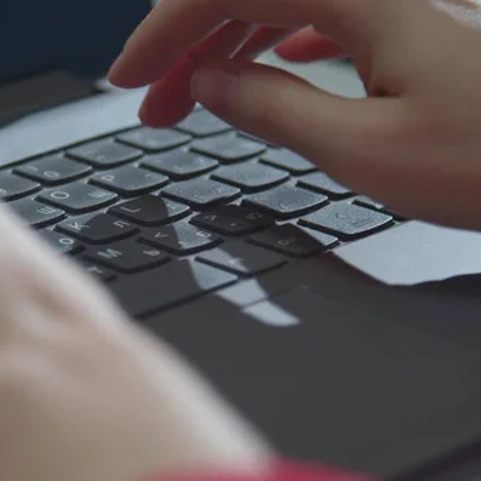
Input: how far away is the laptop keyboard at (183, 210) from the camera in this shot
In cm, please. A rough figure will do. Leave out the unit.
Output: 45
Input: Which is nearer to us in this shot, point (29, 154) or point (414, 44)?
Output: point (414, 44)
Input: Identify whichever of point (123, 343) and the black key at (167, 287) lies farther from the camera.
Output: black key at (167, 287)
Input: Please estimate how far the laptop keyboard at (183, 210) lies from the black key at (167, 287). In cm, please. A rough figure will do. Leave out the unit.
Output: 5
Input: how far is it point (448, 96) to point (29, 154)
In cm, please. A rough figure will do. Leave out the unit.
Output: 12
Input: Point (448, 96) closer than 82cm to the lens?
Output: yep
